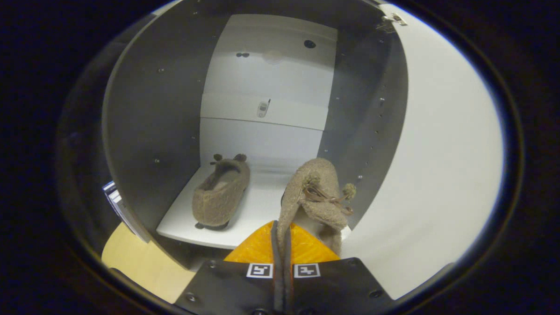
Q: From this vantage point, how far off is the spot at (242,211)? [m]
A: 0.249 m.
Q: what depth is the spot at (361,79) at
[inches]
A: 9.9 in.
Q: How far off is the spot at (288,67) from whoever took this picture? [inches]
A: 13.9 in.
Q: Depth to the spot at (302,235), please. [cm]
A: 11.1 cm.
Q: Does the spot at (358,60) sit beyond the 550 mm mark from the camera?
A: No.
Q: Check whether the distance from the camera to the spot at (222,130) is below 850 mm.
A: Yes.
